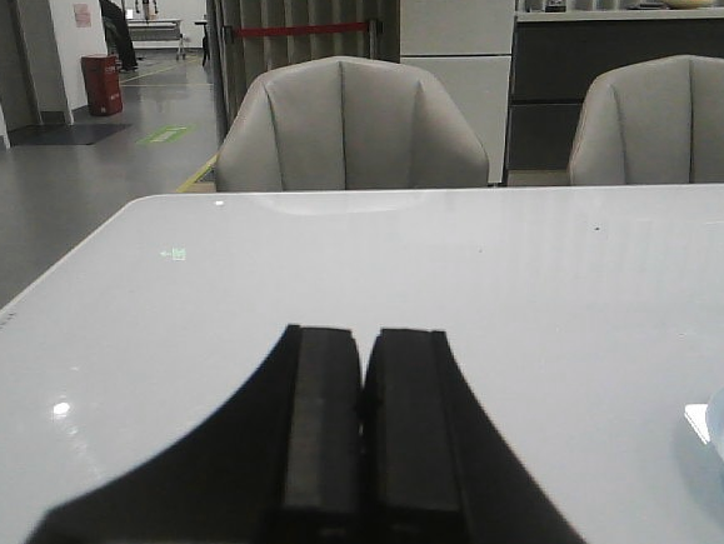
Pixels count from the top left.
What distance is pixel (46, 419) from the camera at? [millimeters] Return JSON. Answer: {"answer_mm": 431}
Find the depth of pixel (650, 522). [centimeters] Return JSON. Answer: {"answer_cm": 33.6}
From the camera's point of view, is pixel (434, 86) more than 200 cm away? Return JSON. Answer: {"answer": false}
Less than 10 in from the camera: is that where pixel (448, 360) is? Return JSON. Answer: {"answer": true}
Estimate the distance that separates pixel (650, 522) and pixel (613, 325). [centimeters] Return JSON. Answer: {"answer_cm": 22.1}
